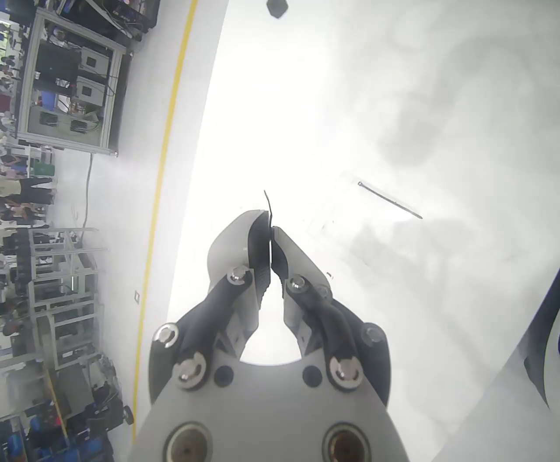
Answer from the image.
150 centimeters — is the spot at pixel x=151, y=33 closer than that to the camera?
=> no
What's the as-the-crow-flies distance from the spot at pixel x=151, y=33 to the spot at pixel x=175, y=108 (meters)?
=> My estimate is 1.123 meters.
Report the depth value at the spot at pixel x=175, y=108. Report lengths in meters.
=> The spot at pixel x=175, y=108 sits about 1.752 meters away.
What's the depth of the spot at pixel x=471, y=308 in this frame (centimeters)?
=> Roughly 21.3 centimeters from the viewpoint.
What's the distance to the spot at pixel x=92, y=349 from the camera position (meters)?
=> It's about 3.320 meters away.
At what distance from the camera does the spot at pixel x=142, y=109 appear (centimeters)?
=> Somewhere near 210.8 centimeters.
